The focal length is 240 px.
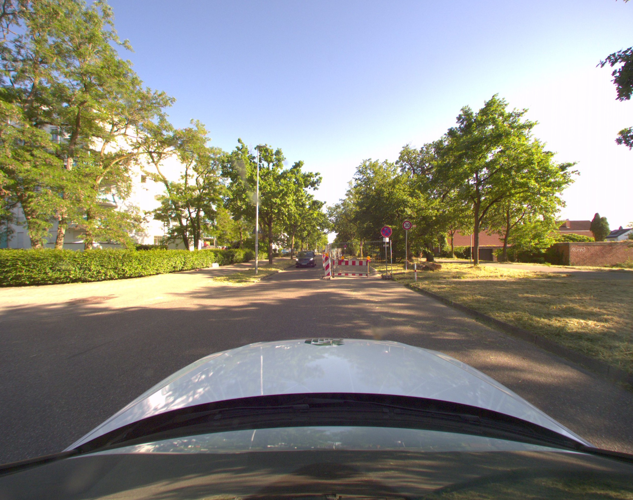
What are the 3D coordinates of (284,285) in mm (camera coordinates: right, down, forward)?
(-1688, 1683, 10909)

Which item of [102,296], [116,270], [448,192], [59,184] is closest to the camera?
[102,296]

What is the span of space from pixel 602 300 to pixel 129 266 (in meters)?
18.4

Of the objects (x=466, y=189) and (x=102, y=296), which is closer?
(x=102, y=296)

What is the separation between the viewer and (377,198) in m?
21.2

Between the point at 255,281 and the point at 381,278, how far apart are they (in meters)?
6.96

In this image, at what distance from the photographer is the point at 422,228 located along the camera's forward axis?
2008 centimetres

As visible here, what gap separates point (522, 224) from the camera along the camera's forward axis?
25.9 m

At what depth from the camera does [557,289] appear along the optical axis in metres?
7.77

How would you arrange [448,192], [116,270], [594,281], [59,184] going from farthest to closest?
[448,192]
[59,184]
[116,270]
[594,281]

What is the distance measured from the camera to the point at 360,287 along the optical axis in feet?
31.9

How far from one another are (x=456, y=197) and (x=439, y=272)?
193 inches

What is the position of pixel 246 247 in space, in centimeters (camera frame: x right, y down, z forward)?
(-1140, -15, 3625)

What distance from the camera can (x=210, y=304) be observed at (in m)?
7.28

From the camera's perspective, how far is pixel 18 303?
7.69 m

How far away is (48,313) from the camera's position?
6.61 m

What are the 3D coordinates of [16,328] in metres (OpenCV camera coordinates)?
(-6.72, 1.74, 5.23)

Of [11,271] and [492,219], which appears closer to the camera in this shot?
[11,271]

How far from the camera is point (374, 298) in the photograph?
759 cm

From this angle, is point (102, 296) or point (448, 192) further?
point (448, 192)

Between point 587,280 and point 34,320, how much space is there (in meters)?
18.8

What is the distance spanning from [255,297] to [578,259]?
29.1m

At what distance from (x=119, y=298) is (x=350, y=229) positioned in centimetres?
4796
